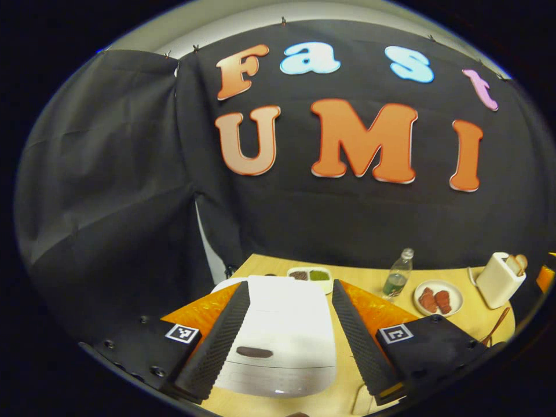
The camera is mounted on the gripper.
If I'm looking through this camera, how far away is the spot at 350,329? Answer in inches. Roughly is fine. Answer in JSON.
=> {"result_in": 3}
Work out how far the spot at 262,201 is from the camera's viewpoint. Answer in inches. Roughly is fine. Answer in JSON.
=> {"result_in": 30}
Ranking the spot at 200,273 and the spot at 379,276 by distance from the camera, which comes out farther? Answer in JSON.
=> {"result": "spot at 200,273"}
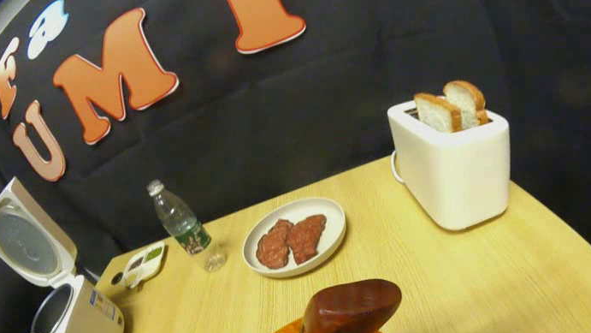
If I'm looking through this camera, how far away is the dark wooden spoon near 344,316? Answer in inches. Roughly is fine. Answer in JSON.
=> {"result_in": 3}
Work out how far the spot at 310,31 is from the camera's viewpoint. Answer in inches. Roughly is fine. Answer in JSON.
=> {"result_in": 21}
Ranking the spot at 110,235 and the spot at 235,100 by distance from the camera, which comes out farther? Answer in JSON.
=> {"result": "spot at 110,235"}
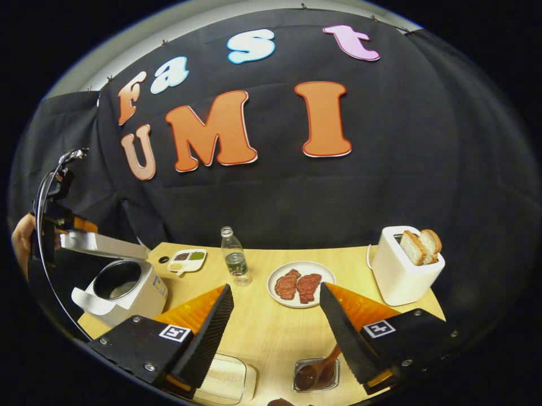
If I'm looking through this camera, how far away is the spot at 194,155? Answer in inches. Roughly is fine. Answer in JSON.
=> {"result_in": 25}
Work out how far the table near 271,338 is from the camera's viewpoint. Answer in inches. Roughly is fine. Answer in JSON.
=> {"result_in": 12}
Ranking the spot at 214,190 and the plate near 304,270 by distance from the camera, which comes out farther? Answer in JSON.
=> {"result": "spot at 214,190"}
